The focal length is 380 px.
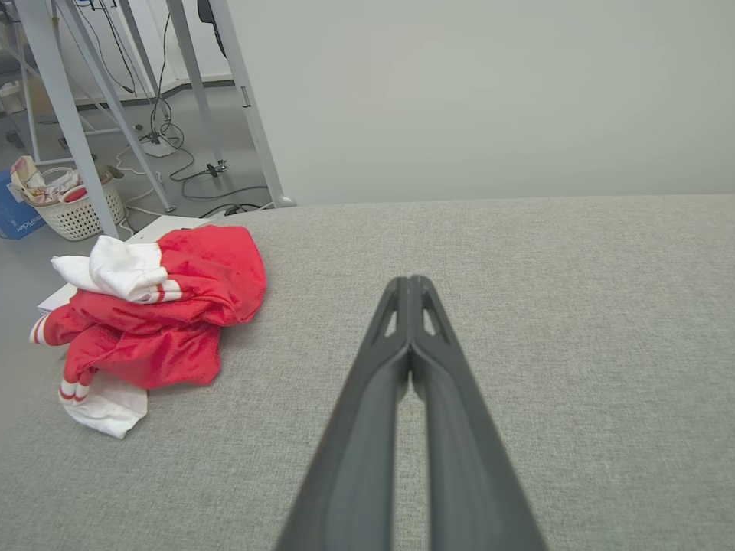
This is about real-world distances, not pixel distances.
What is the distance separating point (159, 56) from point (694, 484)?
3.00 m

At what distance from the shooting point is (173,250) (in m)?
0.37

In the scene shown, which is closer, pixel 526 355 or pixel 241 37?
pixel 526 355

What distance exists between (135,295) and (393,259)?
0.21 meters

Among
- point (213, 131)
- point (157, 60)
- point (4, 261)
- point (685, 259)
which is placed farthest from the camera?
point (157, 60)

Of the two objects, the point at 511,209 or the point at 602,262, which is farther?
the point at 511,209

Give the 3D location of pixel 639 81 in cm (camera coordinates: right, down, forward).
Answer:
(39.8, -28.5, 50.1)

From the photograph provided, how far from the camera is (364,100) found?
60.6 cm

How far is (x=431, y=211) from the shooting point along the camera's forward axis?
0.43 meters

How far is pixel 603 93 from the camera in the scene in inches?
20.57

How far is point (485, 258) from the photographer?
33.7cm

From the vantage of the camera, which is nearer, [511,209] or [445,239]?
[445,239]

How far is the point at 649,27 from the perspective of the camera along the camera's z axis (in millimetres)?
457

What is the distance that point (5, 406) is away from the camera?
2.519ft

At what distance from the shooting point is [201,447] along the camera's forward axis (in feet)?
0.80

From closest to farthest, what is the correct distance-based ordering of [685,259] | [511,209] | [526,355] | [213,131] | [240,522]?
[240,522], [526,355], [685,259], [511,209], [213,131]

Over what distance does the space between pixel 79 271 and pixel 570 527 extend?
378 millimetres

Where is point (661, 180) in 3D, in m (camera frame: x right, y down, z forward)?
(0.499, -0.161, 0.586)

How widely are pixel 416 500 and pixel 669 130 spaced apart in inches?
25.82

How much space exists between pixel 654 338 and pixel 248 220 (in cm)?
43.4

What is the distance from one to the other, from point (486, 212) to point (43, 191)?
4.620ft

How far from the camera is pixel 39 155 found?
1.87m

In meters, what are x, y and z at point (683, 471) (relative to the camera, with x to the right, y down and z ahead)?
(0.169, 0.106, 0.185)
